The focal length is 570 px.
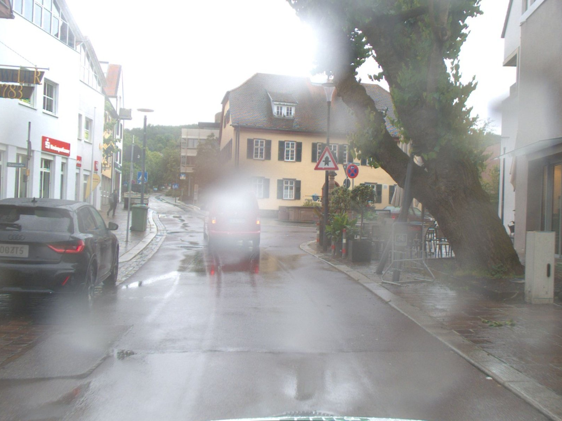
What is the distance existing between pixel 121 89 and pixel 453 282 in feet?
220

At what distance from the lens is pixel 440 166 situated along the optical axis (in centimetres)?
1094

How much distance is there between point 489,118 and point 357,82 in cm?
4818

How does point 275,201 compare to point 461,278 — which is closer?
point 461,278

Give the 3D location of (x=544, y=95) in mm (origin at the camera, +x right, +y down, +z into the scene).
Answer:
(7660, -3191, 16300)

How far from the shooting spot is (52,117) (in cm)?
2867

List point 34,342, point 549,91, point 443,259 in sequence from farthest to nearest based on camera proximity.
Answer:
point 549,91 → point 443,259 → point 34,342

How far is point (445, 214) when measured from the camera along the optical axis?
1121 centimetres

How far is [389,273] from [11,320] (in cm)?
746

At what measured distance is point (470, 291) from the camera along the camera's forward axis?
9.82m

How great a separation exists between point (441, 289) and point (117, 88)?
6516 centimetres

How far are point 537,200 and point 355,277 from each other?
28.3 ft

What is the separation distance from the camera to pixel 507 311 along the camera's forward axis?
8075mm

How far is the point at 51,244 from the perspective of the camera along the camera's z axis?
738cm

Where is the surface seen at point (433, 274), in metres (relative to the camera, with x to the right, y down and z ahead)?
(3.21, 1.28, 11.84)

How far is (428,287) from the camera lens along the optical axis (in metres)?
10.4

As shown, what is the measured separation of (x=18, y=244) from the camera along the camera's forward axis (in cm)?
731

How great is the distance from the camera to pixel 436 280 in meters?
11.1

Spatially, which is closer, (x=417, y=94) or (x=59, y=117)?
(x=417, y=94)

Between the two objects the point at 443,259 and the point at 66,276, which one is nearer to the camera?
the point at 66,276

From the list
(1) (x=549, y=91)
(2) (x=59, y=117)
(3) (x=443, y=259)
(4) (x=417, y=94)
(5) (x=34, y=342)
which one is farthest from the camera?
(2) (x=59, y=117)

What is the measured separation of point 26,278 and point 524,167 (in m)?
15.5

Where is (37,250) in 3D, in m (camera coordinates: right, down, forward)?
(-3.10, 0.49, 7.30)
